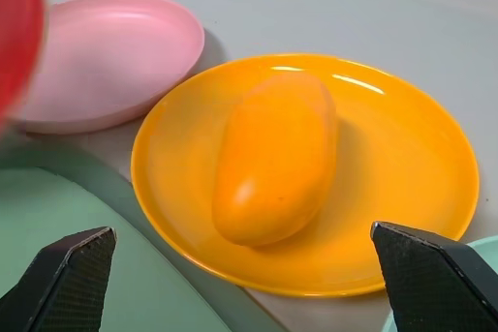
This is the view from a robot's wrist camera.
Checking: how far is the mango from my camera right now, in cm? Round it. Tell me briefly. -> About 18 centimetres from the camera.
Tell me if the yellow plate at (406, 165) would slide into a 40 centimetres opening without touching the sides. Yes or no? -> yes
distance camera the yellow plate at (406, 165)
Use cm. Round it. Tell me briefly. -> Roughly 23 centimetres.
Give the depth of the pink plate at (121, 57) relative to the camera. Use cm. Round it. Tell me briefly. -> 33 centimetres from the camera.
